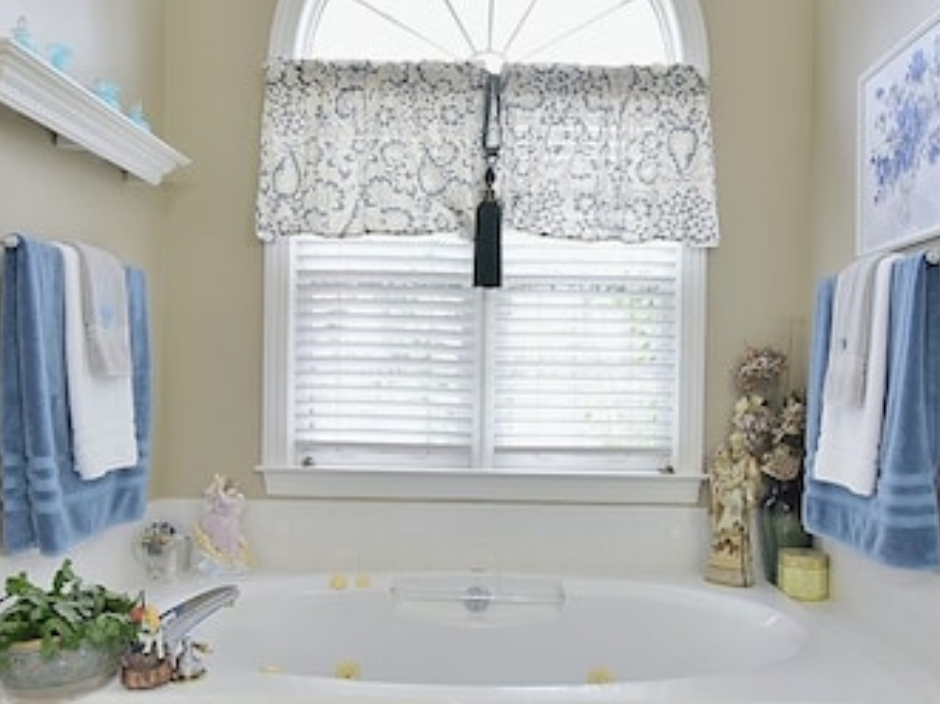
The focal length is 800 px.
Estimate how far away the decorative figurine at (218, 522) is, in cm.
241.8
